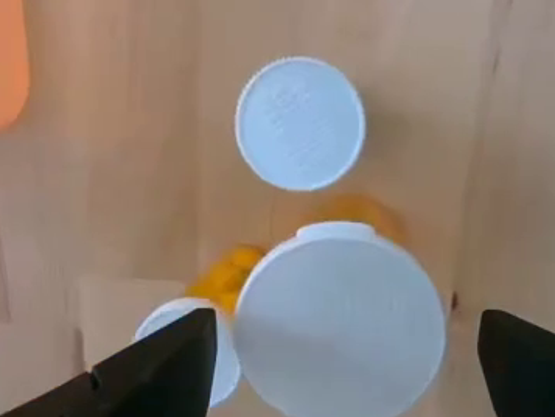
Operator: Check whether the end effector's approach axis comes within 1 in of the smaller cap at (x=300, y=122).
A. No
B. Yes
Robot: A.
